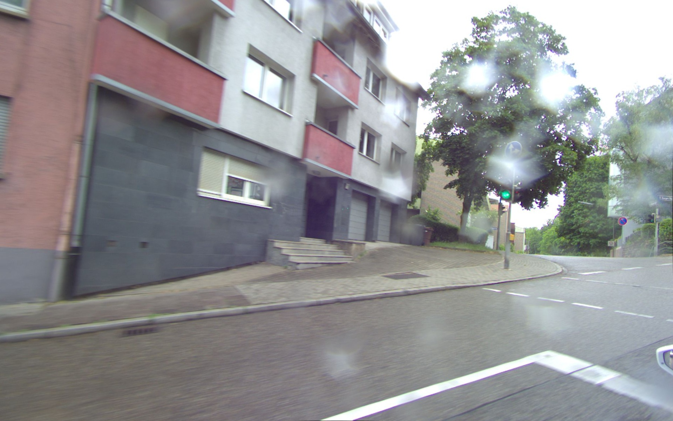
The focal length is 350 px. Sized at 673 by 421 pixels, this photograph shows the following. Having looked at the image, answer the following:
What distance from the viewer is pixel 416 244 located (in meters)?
17.3

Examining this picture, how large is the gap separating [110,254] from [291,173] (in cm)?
561

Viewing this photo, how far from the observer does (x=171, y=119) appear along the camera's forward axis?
25.1 feet

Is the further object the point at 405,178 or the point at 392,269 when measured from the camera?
the point at 405,178

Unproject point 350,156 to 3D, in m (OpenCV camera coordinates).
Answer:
(0.47, -2.14, 13.75)

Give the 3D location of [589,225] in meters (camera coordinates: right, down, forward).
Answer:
(37.93, 1.80, 52.27)

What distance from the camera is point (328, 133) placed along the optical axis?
1205 centimetres

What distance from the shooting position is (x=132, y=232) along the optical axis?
709cm

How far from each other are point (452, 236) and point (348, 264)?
15.8m

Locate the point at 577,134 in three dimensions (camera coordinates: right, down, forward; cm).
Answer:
(1202, -381, 1739)

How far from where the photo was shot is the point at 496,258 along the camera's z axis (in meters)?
13.7

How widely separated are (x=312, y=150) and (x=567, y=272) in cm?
904

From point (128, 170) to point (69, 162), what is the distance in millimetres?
964

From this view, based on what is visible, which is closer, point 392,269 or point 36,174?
point 36,174

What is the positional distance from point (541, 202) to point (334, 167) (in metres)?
15.8

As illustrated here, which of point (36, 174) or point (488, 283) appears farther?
point (488, 283)

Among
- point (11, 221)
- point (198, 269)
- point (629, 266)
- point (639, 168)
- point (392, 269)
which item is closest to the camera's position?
point (11, 221)

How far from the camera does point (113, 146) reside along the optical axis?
6771mm

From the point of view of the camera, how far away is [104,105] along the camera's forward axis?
6.56 m

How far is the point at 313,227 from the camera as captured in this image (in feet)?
44.4

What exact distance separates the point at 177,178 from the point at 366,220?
953 centimetres

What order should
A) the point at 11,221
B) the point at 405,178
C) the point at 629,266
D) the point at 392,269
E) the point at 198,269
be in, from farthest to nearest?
the point at 405,178, the point at 629,266, the point at 392,269, the point at 198,269, the point at 11,221

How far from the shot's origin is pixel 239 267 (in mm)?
9249
